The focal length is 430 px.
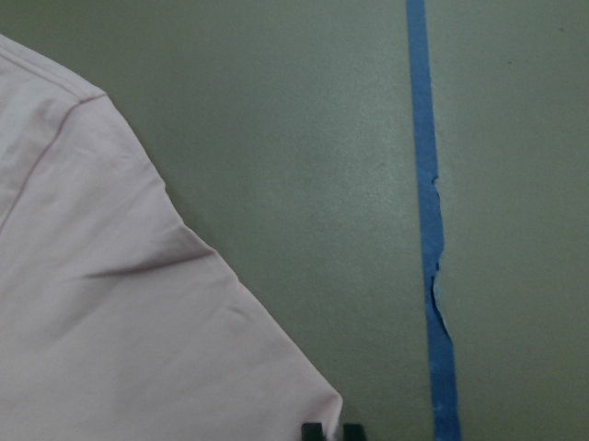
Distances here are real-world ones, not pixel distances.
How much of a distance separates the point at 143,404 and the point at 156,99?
0.146 metres

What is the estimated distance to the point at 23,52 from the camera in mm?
234

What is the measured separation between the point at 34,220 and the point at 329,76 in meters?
0.160

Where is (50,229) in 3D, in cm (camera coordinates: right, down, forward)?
(-11.3, 0.5, 19.6)

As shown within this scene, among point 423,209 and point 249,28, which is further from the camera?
point 249,28

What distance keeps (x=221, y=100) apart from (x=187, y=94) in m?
0.019

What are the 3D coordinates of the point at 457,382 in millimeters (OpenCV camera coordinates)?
(64, 64, 167)

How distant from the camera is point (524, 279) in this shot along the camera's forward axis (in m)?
0.180

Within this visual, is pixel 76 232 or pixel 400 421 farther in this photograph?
pixel 76 232

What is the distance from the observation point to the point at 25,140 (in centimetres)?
21.3

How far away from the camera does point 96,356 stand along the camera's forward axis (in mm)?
175

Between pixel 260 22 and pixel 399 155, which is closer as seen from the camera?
pixel 399 155

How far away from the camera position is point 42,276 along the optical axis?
0.188m

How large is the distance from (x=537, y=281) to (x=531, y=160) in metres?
0.058

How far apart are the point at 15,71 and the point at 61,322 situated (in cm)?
14.3

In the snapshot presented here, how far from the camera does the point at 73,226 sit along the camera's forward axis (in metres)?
0.196

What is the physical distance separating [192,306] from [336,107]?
0.118 m

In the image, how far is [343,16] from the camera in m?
0.235

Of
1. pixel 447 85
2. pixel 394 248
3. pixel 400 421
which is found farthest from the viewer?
pixel 447 85

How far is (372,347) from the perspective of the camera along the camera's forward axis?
0.566ft

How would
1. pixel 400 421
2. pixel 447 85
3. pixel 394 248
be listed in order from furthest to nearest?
1. pixel 447 85
2. pixel 394 248
3. pixel 400 421

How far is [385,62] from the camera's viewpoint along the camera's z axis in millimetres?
222

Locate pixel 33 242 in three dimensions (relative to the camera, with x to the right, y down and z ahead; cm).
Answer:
(-12.0, 1.1, 19.4)
